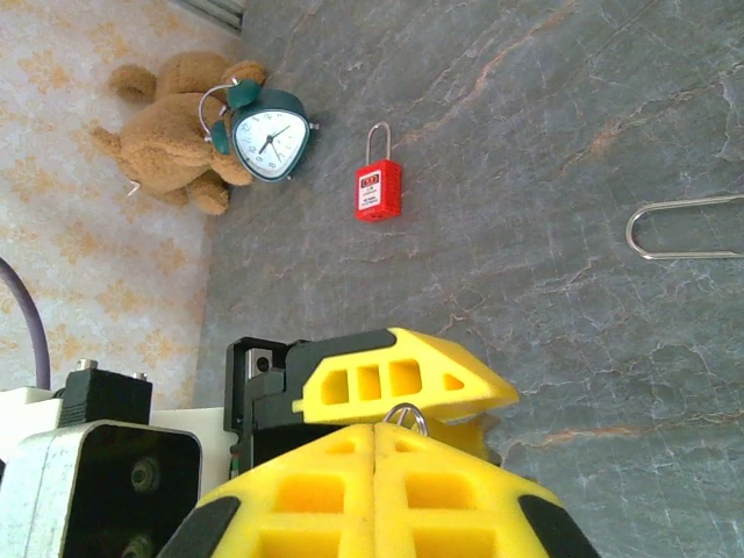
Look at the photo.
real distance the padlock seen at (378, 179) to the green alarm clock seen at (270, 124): 16.0 centimetres
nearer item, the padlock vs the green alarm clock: the padlock
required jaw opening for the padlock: 4.0 centimetres
